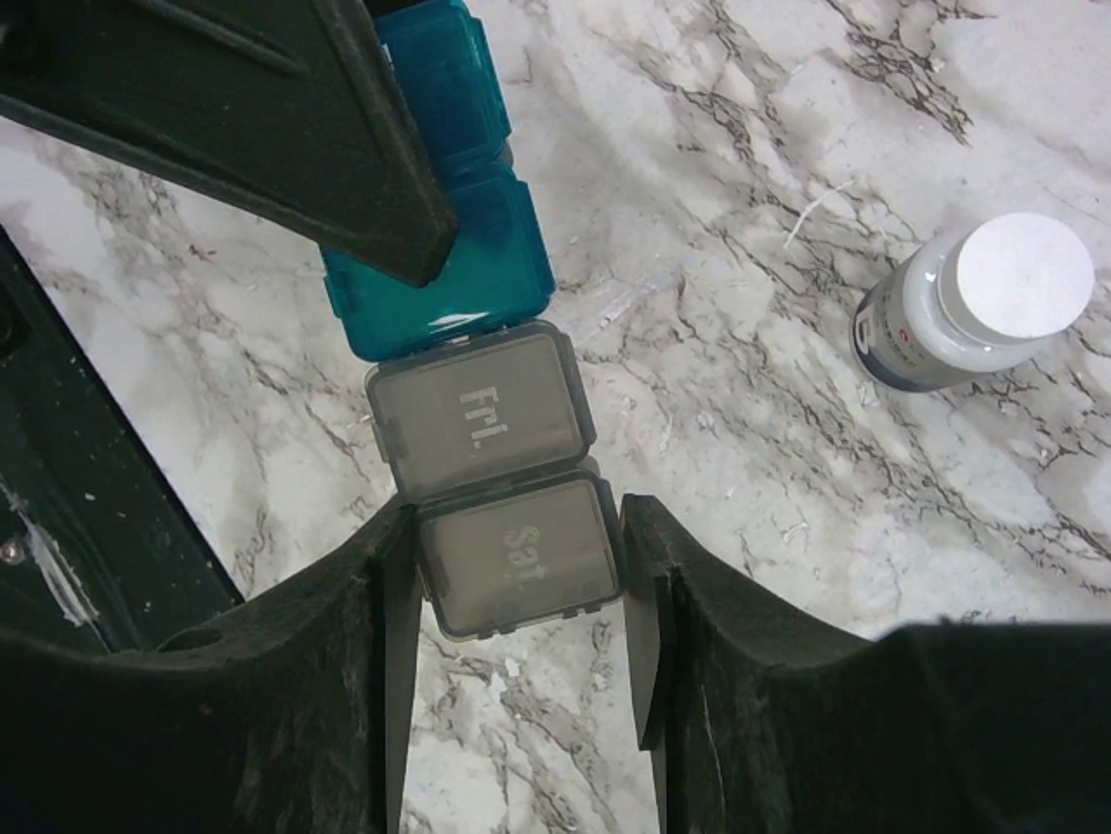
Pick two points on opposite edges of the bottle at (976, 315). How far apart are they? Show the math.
Real size ~ 4.7 cm
Opposite edges: (951, 234), (994, 371)
Size in the image = sqrt((994 - 951)**2 + (371 - 234)**2) = 144 px
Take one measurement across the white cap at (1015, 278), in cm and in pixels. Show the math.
Real size ~ 3.9 cm
Opposite edges: (1015, 214), (1015, 343)
Size in the image = 343 - 214 = 129 px
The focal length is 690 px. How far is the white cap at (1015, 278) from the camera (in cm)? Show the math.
Distance from the camera = focal length * real size / size in the image = 690 * 3.9 / 129 = 20.9 cm
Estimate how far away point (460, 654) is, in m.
0.297
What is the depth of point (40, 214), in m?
0.339
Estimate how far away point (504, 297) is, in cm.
12.3
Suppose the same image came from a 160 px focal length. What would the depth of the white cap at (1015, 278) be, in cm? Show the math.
Distance from the camera = focal length * real size / size in the image = 160 * 3.9 / 129 = 4.8 cm
